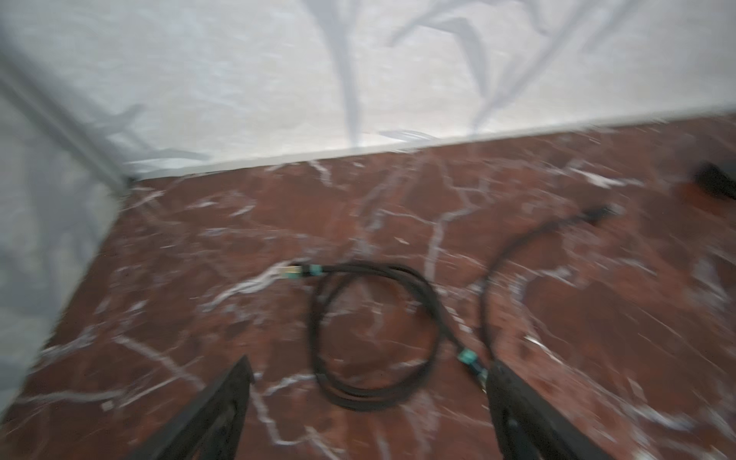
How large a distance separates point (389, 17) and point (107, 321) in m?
0.461

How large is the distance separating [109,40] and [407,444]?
51.5 cm

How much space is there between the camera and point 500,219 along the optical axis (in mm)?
328

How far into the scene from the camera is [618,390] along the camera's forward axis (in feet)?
0.729

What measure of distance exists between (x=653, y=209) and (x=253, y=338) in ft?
1.623

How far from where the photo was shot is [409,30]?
32.5cm

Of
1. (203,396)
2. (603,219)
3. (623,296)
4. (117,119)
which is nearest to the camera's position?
(203,396)

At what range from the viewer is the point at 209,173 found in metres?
0.414

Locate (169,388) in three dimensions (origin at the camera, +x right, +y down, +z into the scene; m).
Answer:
(-0.186, 0.140, 0.244)

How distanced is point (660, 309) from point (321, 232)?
0.366m

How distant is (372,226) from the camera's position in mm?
334

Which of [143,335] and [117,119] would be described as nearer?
[143,335]

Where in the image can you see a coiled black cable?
(374, 331)

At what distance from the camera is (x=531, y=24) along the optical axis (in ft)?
1.081

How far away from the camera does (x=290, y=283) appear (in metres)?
0.297

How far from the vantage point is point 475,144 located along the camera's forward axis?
1.346 feet

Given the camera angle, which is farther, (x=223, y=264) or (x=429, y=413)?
(x=223, y=264)

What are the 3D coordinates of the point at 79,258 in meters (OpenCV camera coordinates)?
(-0.383, 0.037, 0.344)
